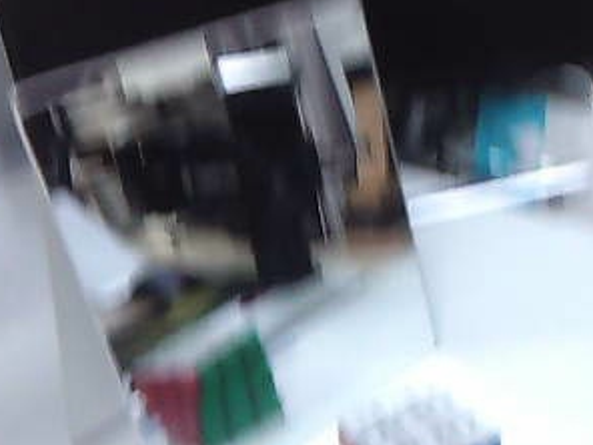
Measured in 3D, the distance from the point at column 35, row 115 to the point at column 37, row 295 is 38.9cm.
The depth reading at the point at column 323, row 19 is 50.5cm.
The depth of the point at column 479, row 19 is 78.3cm.
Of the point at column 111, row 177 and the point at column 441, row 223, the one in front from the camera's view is the point at column 111, row 177.
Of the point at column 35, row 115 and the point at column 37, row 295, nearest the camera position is the point at column 35, row 115.
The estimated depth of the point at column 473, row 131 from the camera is 88.5cm.
